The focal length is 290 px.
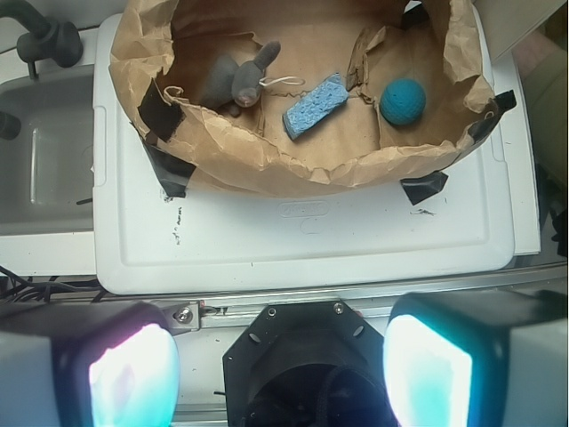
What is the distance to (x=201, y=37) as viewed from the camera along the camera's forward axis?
0.970 ft

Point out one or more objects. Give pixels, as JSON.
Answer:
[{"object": "white lid", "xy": [303, 239]}, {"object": "gray animal", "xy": [239, 77]}, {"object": "brown paper bag", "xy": [303, 170]}, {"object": "teal ball", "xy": [404, 100]}, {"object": "blue sponge", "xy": [314, 106]}]

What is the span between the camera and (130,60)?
190mm

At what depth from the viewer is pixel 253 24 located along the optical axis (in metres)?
0.294

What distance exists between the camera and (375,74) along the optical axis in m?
0.288

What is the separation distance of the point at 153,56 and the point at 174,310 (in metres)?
0.231

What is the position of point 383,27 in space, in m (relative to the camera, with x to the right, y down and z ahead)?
(0.115, -0.193, 0.283)

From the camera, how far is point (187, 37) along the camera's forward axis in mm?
294

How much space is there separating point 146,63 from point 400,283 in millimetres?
295

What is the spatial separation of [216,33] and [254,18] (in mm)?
42

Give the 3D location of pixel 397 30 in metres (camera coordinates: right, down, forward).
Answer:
(0.130, -0.190, 0.284)

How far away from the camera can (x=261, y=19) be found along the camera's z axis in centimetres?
29.2

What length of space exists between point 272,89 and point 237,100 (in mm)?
50

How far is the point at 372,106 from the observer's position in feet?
0.956

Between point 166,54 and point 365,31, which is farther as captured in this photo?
point 365,31

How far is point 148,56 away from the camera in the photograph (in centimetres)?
19.0
